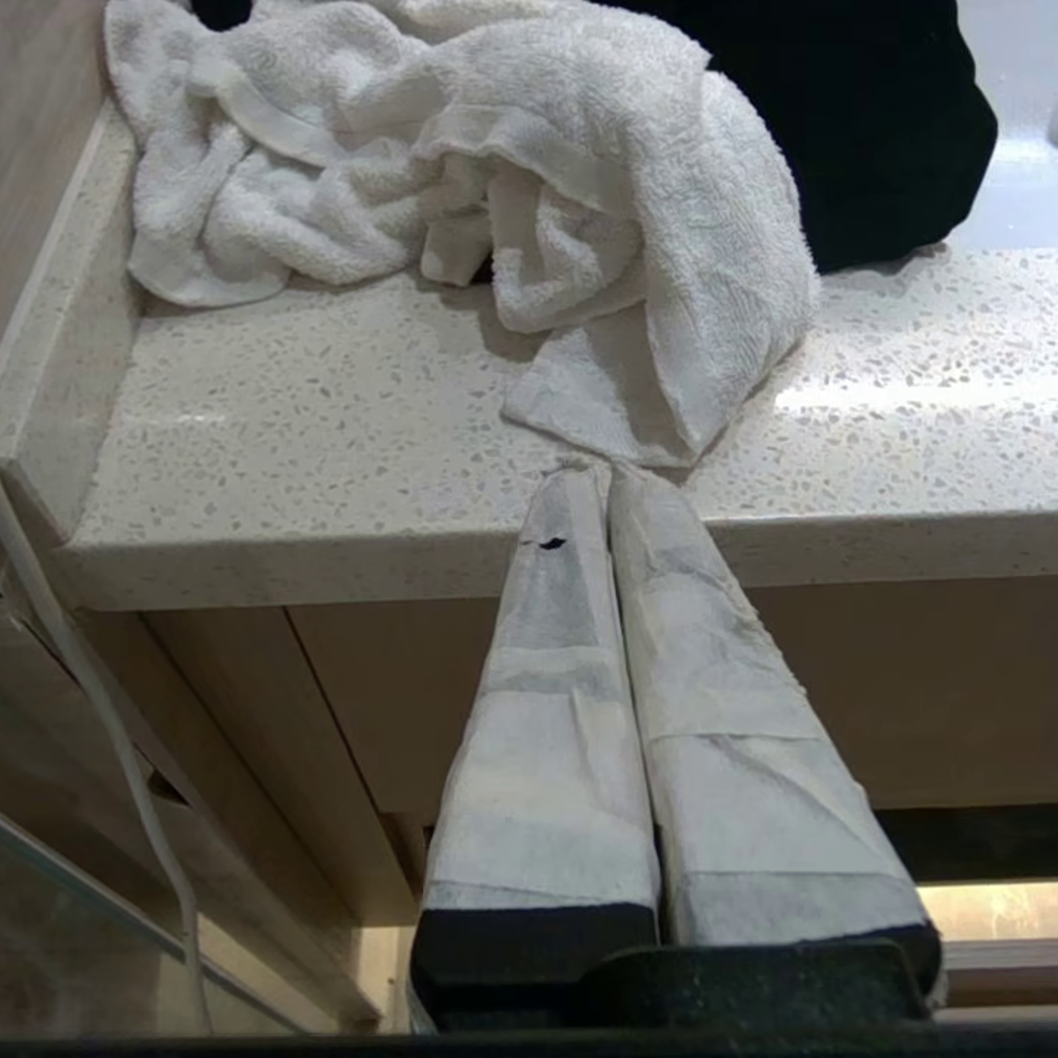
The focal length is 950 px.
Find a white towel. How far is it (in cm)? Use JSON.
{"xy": [382, 137], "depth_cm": 37.6}
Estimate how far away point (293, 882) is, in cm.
62.7
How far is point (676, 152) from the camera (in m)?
0.298
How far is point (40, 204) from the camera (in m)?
0.326
